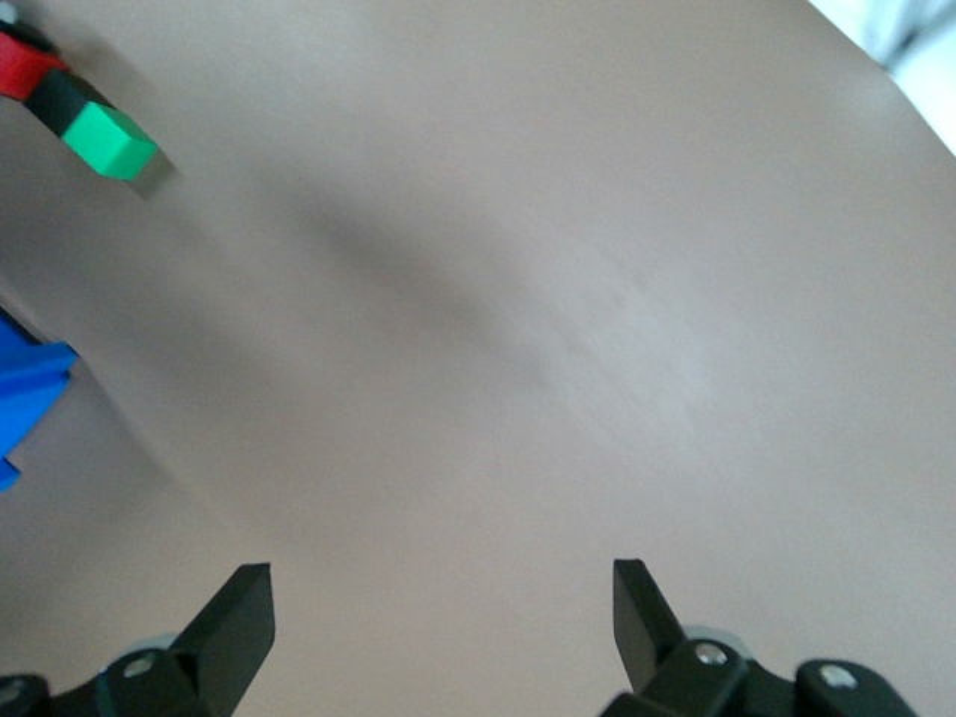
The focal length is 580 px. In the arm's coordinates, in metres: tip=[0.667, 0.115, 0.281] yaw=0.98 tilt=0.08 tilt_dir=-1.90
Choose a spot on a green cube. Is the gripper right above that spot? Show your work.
Green cube: at (100, 135)
Spot straight below the gripper: (491, 388)
Error right in the picture ~ -0.268 m
Error up in the picture ~ 0.186 m
Picture right, in the arm's axes = (cos(yaw), sin(yaw)) = (cos(0.98), sin(0.98)) = (0.557, 0.830)
Picture up, in the arm's axes = (-sin(yaw), cos(yaw)) = (-0.830, 0.557)
Move = error right * picture right + error up * picture up = -0.268 * (0.557, 0.830) + 0.186 * (-0.830, 0.557) = (-0.304, -0.119) m
Goal = tip + move = (0.667, 0.115) + (-0.304, -0.119) = (0.363, -0.004) m
Distance to move = sqrt((-0.304)**2 + (-0.119)**2) = 0.326 m
Lined up (within 0.02 m)? 0.326 >= 0.02, so no
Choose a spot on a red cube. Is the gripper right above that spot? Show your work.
Red cube: at (27, 63)
Spot straight below the gripper: (491, 388)
Error right in the picture ~ -0.304 m
Error up in the picture ~ 0.229 m
Picture right, in the arm's axes = (cos(yaw), sin(yaw)) = (cos(0.98), sin(0.98)) = (0.557, 0.830)
Picture up, in the arm's axes = (-sin(yaw), cos(yaw)) = (-0.830, 0.557)
Move = error right * picture right + error up * picture up = -0.304 * (0.557, 0.830) + 0.229 * (-0.830, 0.557) = (-0.359, -0.125) m
Goal = tip + move = (0.667, 0.115) + (-0.359, -0.125) = (0.308, -0.010) m
Distance to move = sqrt((-0.359)**2 + (-0.125)**2) = 0.380 m
Lined up (within 0.02 m)? 0.380 >= 0.02, so no
